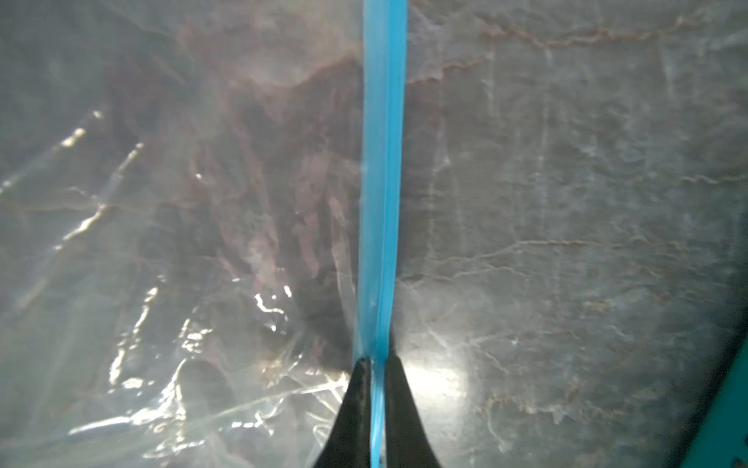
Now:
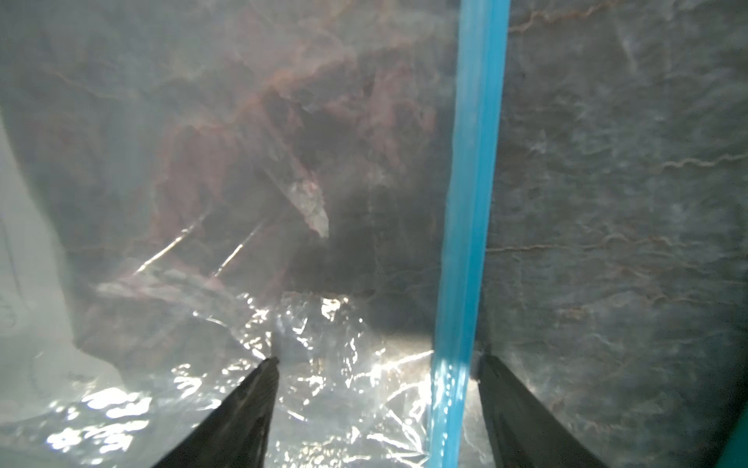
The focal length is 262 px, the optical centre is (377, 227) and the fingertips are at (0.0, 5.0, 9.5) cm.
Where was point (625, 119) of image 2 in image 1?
[659, 135]
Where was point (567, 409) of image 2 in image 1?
[581, 396]
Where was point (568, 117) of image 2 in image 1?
[616, 127]
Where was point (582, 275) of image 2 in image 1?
[609, 271]
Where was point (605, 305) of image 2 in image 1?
[623, 299]
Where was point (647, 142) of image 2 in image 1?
[672, 157]
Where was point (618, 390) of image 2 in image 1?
[624, 378]
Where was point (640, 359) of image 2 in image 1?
[644, 349]
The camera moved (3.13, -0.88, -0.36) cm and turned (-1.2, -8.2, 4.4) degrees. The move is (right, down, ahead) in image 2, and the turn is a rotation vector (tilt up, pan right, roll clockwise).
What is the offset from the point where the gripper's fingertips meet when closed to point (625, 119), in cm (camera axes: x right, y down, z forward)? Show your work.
Same point in image 1: (659, 135)
Lens distortion: small
Corrected for the turn = (659, 135) rotated by (1.2, 8.2, -4.4) degrees = (748, 83)
Parallax in x = 748 - 625 = 123 px
Pixels from centre = 748 - 377 = 371 px
Depth = (focal length * move right - pixels from centre * move ahead) / parallax = (262 * 3.13 - 371 * (-0.36)) / 123 = (820.06 - (-133.56)) / 123 = 953.62 / 123 = 7.8 cm
Right of the camera ~ 7.4 cm
Down from the camera ~ -3.0 cm
Offset = (right, down, depth) - fingertips = (7.4, -3.0, 7.8) - (0.0, 5.0, 9.5) = (7.4, -8.0, -1.7) cm
Between the fingers? no
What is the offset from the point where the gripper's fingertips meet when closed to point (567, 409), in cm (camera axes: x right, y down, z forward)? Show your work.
Same point in image 1: (581, 396)
Lens distortion: small
Corrected for the turn = (581, 396) rotated by (1.2, 8.2, -4.4) degrees = (660, 392)
Parallax in x = 660 - 567 = 93 px
Pixels from centre = 660 - 377 = 283 px
Depth = (focal length * move right - pixels from centre * move ahead) / parallax = (262 * 3.13 - 283 * (-0.36)) / 93 = (820.06 - (-101.88)) / 93 = 921.94 / 93 = 9.9 cm
Right of the camera ~ 7.2 cm
Down from the camera ~ 6.5 cm
Offset = (right, down, depth) - fingertips = (7.2, 6.5, 9.9) - (0.0, 5.0, 9.5) = (7.2, 1.5, 0.4) cm
Between the fingers? no
